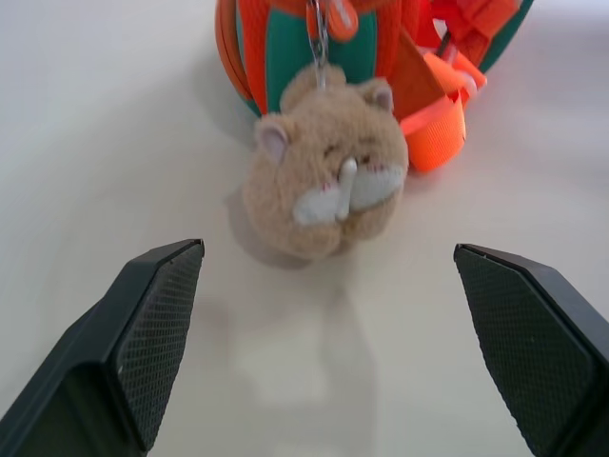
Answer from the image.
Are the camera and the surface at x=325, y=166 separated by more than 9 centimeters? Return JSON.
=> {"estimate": true}
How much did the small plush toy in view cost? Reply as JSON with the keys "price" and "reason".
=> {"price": null, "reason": "The photo can't show what the plush toy cost."}
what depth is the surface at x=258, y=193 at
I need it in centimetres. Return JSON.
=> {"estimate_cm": 14.7}
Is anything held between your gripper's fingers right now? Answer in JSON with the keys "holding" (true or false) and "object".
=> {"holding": false, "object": null}
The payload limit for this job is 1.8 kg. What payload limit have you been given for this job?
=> Your payload limit for this job is 1.8 kg.
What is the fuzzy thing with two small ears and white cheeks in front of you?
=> It is a small plush animal charm.
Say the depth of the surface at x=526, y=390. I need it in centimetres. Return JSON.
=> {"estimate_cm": 7.3}
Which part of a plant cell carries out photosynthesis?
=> The chloroplast
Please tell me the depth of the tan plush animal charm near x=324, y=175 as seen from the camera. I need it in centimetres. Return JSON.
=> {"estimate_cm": 13.7}
